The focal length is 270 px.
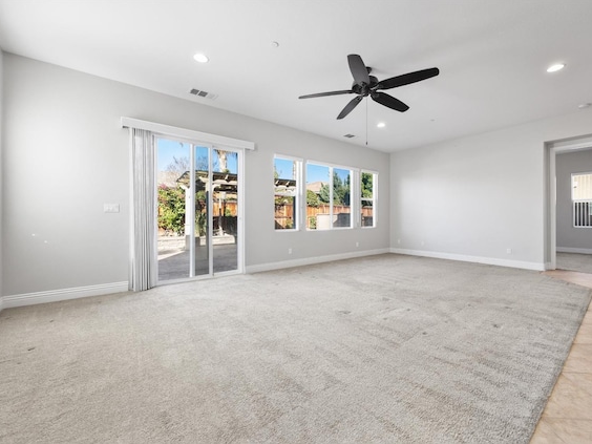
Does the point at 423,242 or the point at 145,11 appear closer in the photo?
the point at 145,11

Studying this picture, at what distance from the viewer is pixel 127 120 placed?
4.21 metres

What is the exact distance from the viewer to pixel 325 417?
59.0 inches

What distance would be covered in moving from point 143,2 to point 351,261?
19.0ft

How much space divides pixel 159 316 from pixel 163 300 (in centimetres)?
64

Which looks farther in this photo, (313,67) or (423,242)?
(423,242)

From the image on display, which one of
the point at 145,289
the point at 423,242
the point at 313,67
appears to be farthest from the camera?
the point at 423,242

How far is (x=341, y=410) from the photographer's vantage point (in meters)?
1.54

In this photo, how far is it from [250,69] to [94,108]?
92.8 inches

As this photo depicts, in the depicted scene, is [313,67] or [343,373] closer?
[343,373]

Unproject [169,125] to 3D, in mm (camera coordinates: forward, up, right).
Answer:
(4640, 1623, -2100)

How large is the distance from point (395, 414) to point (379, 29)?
3.45 metres

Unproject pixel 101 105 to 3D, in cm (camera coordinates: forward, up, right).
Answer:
(413, 172, -284)

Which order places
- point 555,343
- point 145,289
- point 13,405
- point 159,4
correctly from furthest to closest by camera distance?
point 145,289 > point 159,4 > point 555,343 > point 13,405

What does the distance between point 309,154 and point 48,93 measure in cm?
456

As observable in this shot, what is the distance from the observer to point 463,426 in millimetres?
1376

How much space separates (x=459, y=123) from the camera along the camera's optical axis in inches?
220

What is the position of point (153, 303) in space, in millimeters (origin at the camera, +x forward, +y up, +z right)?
(3648, -1075, -1847)

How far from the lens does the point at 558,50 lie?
3.03 meters

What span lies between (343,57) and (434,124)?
335 cm

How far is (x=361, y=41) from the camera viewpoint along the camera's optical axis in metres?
3.03

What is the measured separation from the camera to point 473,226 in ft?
21.2

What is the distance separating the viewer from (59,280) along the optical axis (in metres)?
3.87
